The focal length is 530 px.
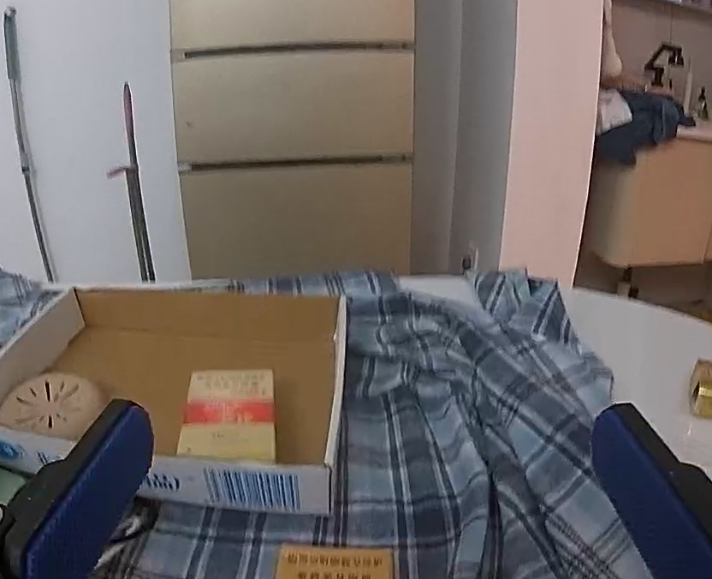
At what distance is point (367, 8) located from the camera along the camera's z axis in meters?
0.982

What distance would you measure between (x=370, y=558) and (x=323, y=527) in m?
0.047

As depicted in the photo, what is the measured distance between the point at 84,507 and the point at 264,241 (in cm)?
112.7

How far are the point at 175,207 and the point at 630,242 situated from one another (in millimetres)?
1413

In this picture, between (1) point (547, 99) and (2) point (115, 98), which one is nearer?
(1) point (547, 99)

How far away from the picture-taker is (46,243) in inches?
65.01

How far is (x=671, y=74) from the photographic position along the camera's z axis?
1.453 m

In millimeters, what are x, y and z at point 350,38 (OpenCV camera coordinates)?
(-13, -519, 1005)

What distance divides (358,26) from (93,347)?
87.0 cm

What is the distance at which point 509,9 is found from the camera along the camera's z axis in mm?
1113

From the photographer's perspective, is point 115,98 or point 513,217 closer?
point 513,217

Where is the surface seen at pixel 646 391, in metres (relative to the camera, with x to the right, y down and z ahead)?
(0.222, 0.082, 0.356)

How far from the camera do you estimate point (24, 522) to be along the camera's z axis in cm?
6.4

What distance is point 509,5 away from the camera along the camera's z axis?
1111 mm

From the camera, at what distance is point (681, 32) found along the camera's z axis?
1476 mm

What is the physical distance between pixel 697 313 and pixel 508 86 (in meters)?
1.443

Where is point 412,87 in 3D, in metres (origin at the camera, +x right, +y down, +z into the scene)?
(0.119, -0.429, 1.062)

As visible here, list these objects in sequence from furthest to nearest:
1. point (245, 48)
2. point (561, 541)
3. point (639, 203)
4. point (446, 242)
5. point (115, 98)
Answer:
point (446, 242) → point (115, 98) → point (639, 203) → point (245, 48) → point (561, 541)

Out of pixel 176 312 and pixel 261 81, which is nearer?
pixel 176 312

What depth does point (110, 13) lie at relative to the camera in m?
1.349

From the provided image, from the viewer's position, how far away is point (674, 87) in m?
1.514

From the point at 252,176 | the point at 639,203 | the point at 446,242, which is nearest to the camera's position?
the point at 252,176

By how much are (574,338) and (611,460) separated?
353 millimetres
